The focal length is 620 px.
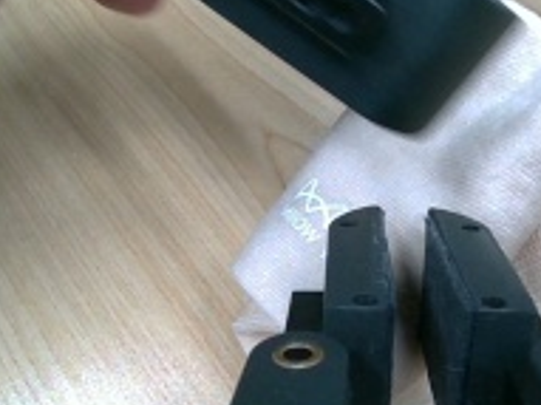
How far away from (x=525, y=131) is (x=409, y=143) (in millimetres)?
21

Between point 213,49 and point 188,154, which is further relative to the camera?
point 213,49

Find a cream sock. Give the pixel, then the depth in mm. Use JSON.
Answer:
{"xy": [463, 168], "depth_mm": 95}

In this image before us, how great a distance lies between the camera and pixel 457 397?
7.2 cm

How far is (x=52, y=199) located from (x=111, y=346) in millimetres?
47

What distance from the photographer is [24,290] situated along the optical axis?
0.15 meters

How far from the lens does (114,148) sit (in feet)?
0.57

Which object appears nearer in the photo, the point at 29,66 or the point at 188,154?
the point at 188,154

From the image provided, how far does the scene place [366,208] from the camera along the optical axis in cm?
9.7

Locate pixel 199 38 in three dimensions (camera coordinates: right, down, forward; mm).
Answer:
(-20, -49, 192)

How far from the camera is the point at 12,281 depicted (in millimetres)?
155

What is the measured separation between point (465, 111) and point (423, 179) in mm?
13

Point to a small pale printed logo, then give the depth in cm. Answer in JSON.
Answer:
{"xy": [312, 205], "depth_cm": 10.3}

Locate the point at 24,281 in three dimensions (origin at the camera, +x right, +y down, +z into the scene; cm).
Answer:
(-5.8, 1.9, 15.4)

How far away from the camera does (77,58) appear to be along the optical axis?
7.73 inches

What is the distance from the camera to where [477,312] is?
0.220 ft

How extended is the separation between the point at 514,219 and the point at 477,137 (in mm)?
15

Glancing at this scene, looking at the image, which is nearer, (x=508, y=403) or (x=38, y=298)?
(x=508, y=403)

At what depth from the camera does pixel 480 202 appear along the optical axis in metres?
0.09
